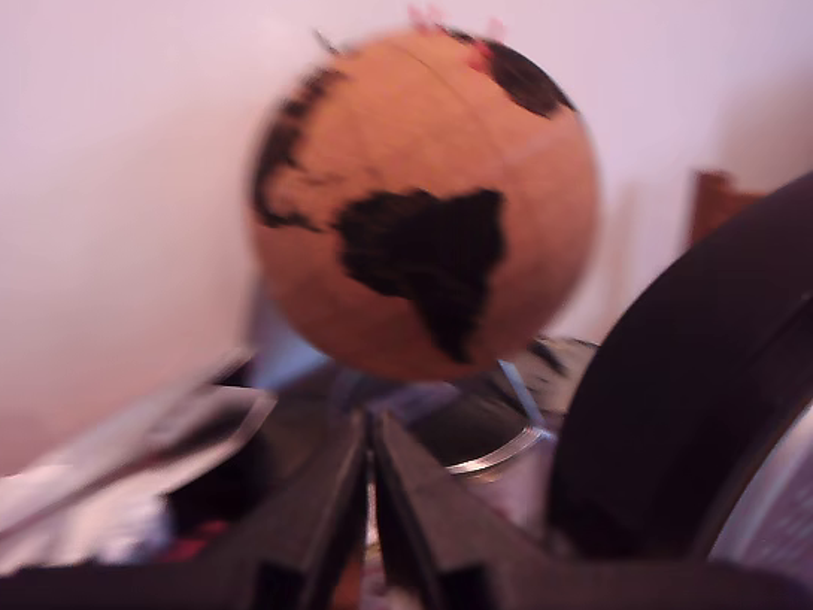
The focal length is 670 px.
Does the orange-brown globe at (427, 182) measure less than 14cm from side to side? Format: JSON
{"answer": false}

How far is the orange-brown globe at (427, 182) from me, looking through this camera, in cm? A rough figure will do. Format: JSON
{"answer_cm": 37}

